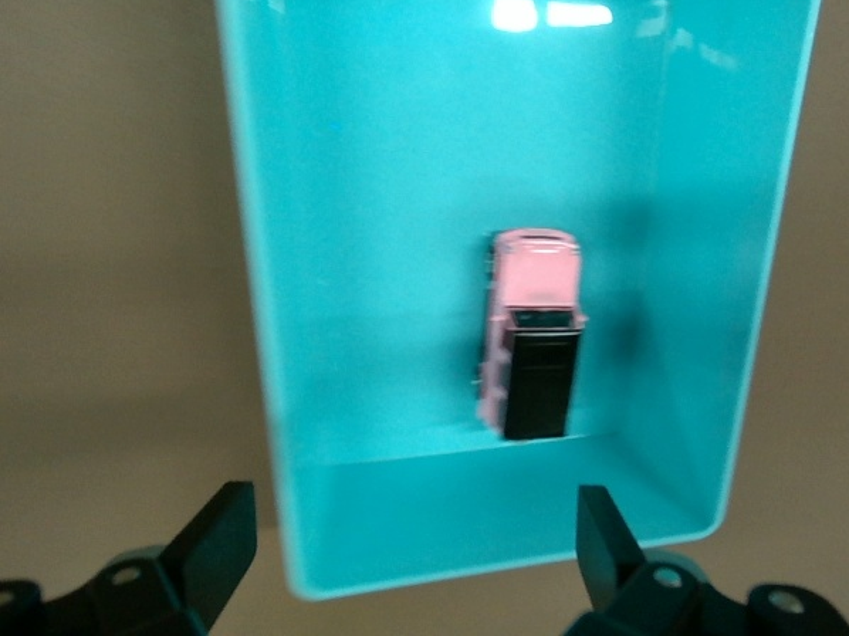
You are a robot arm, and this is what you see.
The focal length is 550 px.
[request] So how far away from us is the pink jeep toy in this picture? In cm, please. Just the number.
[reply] 31.8
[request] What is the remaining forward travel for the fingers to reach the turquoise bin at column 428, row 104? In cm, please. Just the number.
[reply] 16.2
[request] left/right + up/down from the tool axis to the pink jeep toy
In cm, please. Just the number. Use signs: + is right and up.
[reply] (5.7, 2.9)
